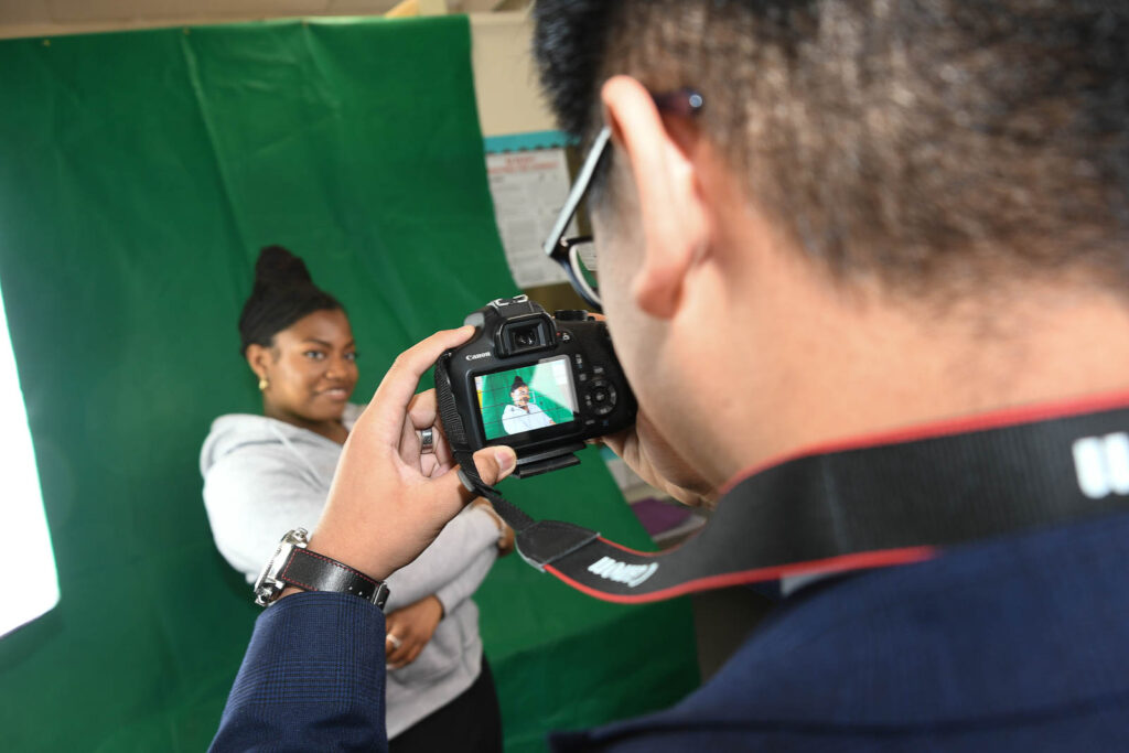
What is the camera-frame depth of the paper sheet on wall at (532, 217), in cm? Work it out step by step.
Edge pixels: (523, 150), (538, 287)
Actual size across the line of sight ≈ 35.2 cm
Size in the image = √((538 − 523)² + (287 − 150)²) = 138 px
Focal length ≈ 770 px
Distance = focal length × actual size / size in the image = 770 × 35.2 / 138 = 196.4 cm
